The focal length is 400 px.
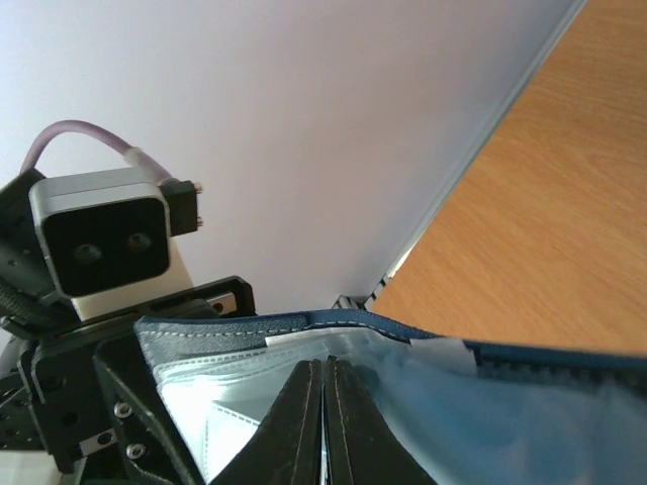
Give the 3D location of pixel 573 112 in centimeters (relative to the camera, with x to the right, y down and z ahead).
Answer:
(28.3, -14.2, 43.9)

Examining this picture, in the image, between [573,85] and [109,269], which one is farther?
[573,85]

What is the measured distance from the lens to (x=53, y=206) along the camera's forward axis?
139mm

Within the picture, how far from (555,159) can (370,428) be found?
47.3cm

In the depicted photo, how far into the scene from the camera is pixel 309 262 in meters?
0.67

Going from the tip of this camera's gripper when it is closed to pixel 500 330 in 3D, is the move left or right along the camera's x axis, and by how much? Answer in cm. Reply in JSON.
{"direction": "right", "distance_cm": 19.8}

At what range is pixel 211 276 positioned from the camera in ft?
2.06

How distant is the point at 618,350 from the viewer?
0.34 meters

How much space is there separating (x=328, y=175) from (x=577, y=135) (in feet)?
1.03

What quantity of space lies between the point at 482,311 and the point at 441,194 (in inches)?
9.01

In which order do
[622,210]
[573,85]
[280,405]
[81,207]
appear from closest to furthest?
[280,405] < [81,207] < [622,210] < [573,85]

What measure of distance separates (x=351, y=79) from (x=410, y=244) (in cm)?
27.4

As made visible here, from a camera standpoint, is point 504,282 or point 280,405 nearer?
point 280,405

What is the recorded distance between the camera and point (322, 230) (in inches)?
25.11

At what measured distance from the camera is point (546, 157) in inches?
17.79

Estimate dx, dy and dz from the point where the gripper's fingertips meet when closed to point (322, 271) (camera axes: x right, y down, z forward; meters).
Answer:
(0.003, 0.020, 0.587)

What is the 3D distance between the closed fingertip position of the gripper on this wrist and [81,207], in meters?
0.11

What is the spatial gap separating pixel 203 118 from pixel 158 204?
0.38m

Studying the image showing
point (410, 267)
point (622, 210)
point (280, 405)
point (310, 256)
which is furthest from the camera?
point (310, 256)

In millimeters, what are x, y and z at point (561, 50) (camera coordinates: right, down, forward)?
(292, -230, 477)

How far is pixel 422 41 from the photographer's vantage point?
0.52 metres

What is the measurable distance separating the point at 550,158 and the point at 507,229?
0.09 m

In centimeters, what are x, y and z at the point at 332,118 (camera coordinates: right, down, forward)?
(1.6, -16.5, 54.3)

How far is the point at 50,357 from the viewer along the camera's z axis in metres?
0.15

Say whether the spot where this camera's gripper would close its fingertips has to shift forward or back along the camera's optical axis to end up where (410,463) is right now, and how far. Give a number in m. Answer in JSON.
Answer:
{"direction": "back", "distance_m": 0.043}

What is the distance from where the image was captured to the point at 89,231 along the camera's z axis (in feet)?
0.48

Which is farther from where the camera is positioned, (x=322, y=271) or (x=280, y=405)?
(x=322, y=271)
